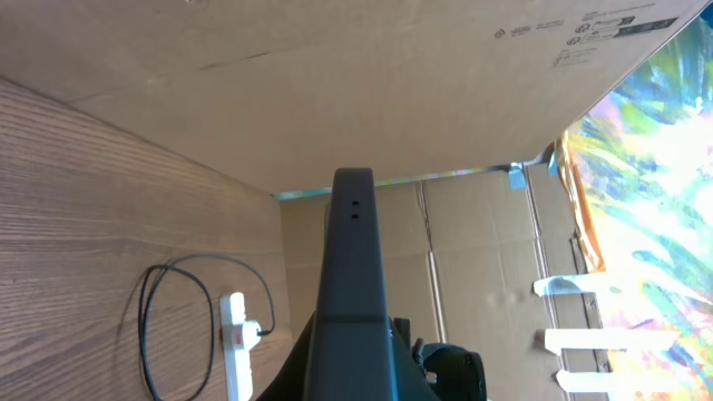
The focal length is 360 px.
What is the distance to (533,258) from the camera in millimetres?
1001

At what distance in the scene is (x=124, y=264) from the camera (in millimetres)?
475

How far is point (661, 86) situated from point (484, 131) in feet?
2.328

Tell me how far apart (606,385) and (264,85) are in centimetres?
110.0

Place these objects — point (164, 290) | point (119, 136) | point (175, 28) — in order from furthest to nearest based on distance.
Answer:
point (164, 290), point (119, 136), point (175, 28)

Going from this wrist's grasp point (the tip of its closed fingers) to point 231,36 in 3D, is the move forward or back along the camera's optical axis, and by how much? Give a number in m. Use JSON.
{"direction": "forward", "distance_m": 0.260}

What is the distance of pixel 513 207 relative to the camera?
3.373ft

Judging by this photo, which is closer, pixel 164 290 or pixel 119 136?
pixel 119 136

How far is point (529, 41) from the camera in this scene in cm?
43.3

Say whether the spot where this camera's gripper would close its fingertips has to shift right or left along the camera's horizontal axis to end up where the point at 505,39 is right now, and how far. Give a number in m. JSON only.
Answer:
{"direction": "right", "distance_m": 0.175}

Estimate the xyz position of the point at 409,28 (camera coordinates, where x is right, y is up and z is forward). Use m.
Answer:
(0.054, 0.181, 0.379)

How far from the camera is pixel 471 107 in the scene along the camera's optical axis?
60.9 cm

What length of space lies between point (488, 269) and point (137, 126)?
2.946 feet

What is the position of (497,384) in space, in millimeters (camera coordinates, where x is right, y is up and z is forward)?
(378, -497, 970)

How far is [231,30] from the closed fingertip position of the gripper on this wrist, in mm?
344

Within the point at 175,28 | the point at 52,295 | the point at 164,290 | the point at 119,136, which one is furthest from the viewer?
the point at 164,290

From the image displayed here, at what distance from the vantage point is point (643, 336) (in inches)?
36.90

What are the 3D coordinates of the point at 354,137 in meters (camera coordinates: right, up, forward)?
(-0.005, 0.119, 0.683)

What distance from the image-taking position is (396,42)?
1.319 feet

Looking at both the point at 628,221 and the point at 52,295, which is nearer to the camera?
the point at 52,295

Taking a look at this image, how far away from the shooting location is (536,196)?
1.024 meters

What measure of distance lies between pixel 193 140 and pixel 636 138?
3.754ft

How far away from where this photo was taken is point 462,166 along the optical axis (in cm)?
102.0

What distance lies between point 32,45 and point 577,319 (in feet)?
3.885

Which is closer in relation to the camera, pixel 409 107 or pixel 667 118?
pixel 409 107

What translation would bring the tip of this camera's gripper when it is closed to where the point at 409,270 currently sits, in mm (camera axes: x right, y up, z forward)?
(151, -166, 952)

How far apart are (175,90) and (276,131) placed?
0.627 ft
